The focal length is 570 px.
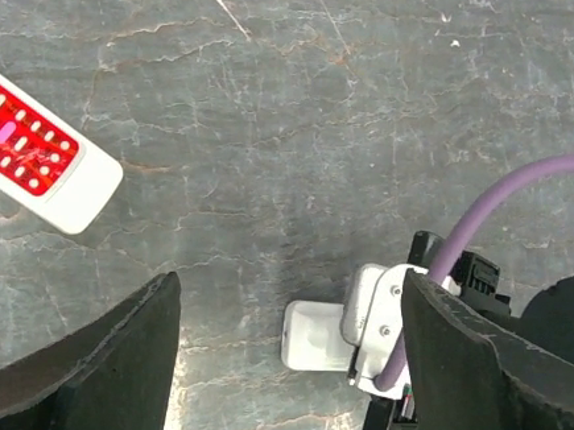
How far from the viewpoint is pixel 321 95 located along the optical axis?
448 mm

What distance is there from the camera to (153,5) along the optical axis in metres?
0.39

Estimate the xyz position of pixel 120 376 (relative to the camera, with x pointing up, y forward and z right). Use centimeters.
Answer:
(-2.8, 10.0, -2.9)

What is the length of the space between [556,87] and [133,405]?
594mm

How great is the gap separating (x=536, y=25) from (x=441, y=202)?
233 mm

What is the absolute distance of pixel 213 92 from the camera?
407 millimetres

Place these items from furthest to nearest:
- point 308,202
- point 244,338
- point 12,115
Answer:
point 308,202
point 244,338
point 12,115

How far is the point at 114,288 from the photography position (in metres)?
0.36

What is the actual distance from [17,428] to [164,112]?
13.46 inches

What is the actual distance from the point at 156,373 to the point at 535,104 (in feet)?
1.78

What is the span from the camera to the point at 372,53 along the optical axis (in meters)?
0.48

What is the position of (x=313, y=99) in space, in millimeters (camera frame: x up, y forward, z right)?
(90, 444, 21)

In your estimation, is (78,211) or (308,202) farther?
(308,202)

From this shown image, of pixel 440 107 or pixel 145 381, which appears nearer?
pixel 145 381

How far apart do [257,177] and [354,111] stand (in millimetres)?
105

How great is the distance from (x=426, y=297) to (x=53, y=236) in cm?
28.5

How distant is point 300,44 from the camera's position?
44.3 centimetres

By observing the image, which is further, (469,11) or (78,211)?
(469,11)

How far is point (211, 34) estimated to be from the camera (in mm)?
409

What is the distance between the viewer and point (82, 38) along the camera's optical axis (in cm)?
36.7

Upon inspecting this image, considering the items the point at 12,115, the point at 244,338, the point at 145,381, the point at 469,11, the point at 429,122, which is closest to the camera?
the point at 145,381

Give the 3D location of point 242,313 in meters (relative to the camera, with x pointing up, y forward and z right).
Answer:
(-0.070, 0.405, -0.032)

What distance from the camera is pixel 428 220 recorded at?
1.609 feet
